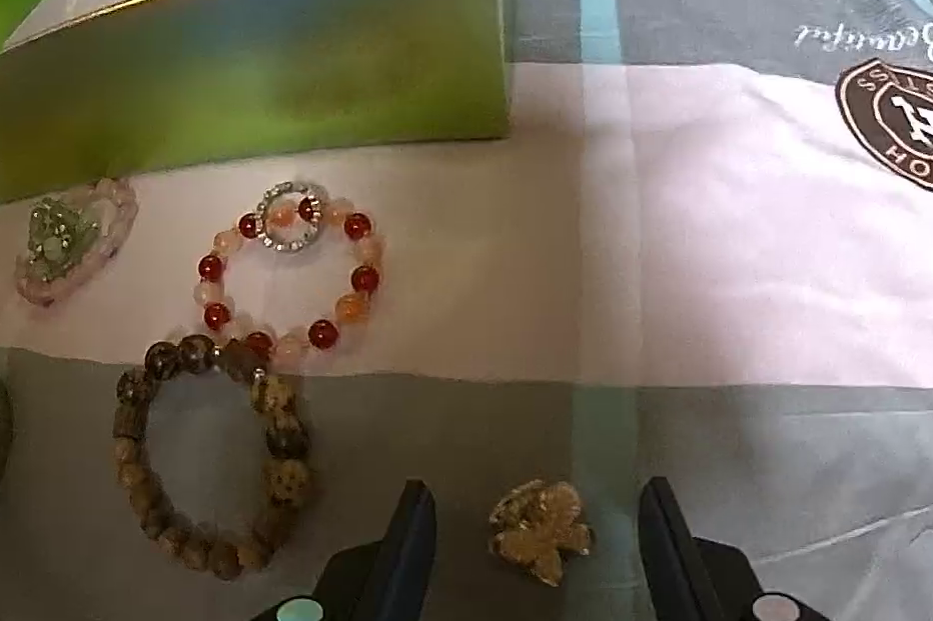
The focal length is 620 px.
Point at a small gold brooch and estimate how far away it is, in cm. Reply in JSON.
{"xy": [540, 527], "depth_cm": 12.7}
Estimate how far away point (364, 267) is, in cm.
16.5
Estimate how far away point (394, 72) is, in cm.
16.6
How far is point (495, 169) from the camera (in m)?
0.187
